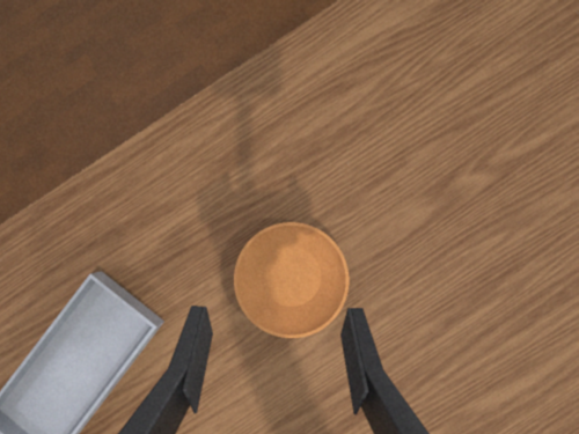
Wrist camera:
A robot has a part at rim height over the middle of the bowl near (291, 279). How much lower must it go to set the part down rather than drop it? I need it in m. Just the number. 0.024
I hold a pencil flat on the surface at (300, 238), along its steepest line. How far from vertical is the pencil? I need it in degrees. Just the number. 48
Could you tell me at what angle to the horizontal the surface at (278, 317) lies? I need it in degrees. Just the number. 43
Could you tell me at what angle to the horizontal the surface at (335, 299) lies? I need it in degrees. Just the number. 50
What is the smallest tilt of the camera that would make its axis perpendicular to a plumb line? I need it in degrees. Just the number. 87
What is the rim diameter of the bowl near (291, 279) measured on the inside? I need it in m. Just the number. 0.115
